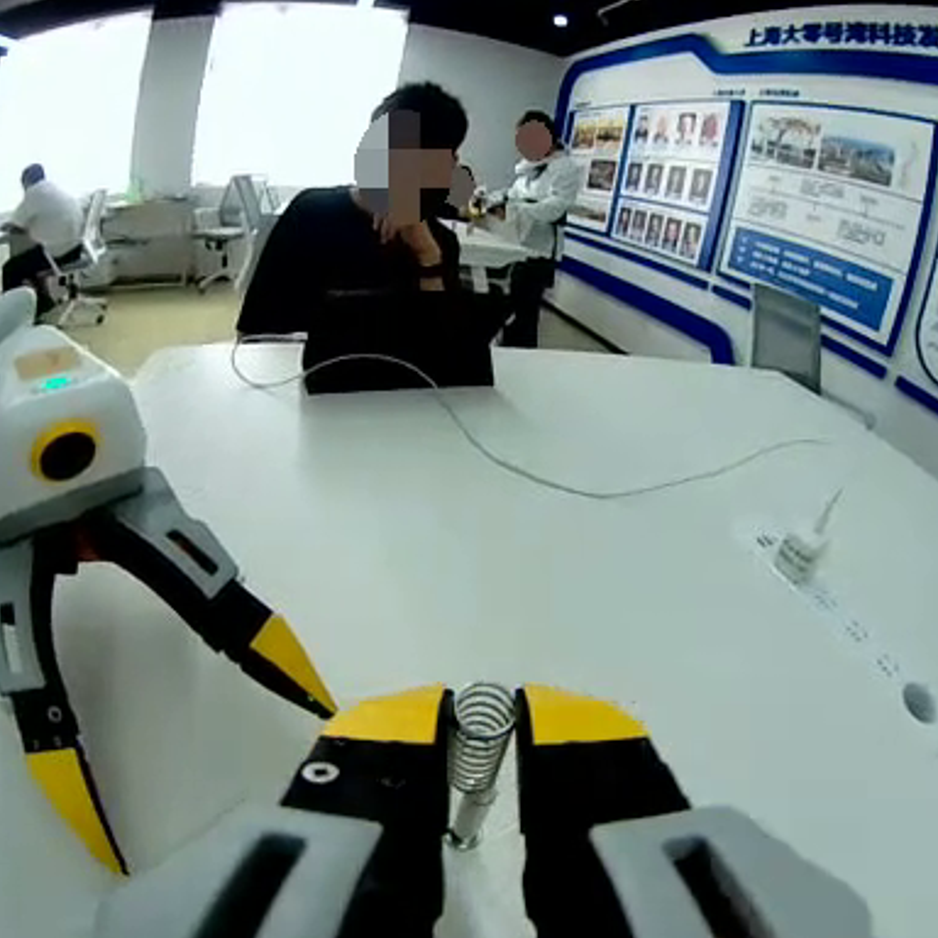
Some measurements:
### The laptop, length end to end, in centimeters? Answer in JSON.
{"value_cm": 20.9}

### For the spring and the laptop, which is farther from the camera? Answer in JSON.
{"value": "laptop"}

